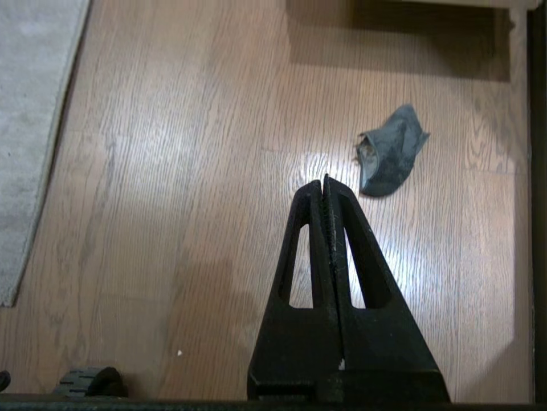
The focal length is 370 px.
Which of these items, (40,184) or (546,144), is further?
(40,184)

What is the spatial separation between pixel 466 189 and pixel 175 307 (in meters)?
0.58

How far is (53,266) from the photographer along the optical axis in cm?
69.0

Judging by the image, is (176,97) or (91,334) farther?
(176,97)

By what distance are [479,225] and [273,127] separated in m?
0.43

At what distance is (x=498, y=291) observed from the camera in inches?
24.83

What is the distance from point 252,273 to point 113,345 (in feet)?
0.90

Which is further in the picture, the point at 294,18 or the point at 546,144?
the point at 294,18

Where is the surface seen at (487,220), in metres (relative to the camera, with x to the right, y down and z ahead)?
(0.393, 0.028, 0.657)

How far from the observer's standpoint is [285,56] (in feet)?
2.43

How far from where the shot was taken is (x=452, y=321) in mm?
626

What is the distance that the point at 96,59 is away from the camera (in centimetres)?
76.3

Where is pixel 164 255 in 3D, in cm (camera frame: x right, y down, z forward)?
(-19.7, 9.0, 67.9)

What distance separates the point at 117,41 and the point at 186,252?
460mm

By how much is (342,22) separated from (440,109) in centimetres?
26.7

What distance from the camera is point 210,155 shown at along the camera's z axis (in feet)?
2.32

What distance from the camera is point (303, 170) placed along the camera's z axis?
69.1cm

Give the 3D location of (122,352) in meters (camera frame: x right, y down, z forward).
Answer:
(-0.264, 0.256, 0.652)

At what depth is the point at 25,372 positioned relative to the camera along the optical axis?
658 millimetres

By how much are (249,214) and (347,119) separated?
0.26m

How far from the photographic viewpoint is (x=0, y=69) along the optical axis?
76.3cm
